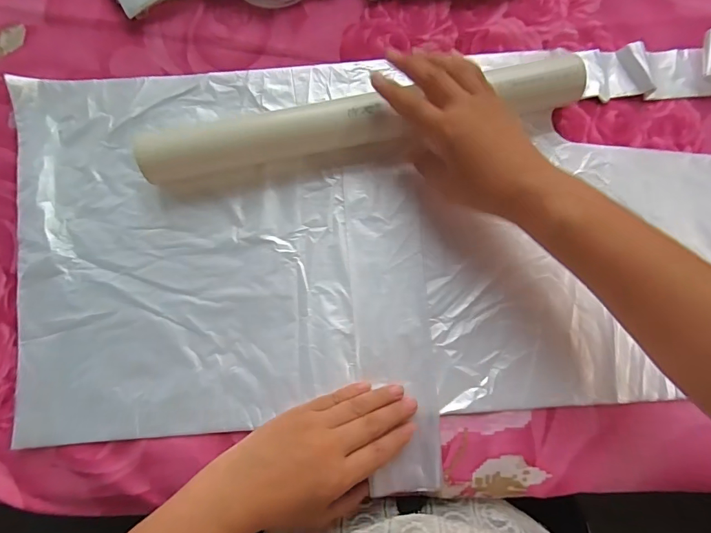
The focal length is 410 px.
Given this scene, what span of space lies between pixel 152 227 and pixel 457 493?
1.085 feet

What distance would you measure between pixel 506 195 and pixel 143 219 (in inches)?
11.37

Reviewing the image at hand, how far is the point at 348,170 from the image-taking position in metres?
0.351

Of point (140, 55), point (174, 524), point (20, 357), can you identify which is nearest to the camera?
point (174, 524)

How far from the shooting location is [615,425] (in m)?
0.329

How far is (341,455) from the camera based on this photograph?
0.912ft

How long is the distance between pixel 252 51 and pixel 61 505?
16.16 inches

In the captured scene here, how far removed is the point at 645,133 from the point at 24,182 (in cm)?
52.9

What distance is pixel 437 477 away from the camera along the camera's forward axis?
0.318 meters

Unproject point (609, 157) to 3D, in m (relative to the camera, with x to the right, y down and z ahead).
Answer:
(0.218, -0.094, 0.351)

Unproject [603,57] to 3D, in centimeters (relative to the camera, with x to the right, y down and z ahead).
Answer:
(21.9, -18.4, 36.2)

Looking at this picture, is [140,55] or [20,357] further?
[140,55]

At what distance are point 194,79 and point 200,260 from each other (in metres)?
0.160

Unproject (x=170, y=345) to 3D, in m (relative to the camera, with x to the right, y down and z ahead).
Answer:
(-0.150, 0.064, 0.335)

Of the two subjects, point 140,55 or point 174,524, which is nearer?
point 174,524

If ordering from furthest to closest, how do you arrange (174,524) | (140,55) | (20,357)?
(140,55) > (20,357) > (174,524)

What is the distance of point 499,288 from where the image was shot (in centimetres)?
34.0

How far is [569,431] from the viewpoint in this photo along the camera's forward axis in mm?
328

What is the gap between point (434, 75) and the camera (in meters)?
0.292

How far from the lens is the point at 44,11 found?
0.363 m

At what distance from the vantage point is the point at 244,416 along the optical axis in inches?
12.81

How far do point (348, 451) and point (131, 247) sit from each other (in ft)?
0.776

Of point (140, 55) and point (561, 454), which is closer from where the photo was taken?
point (561, 454)
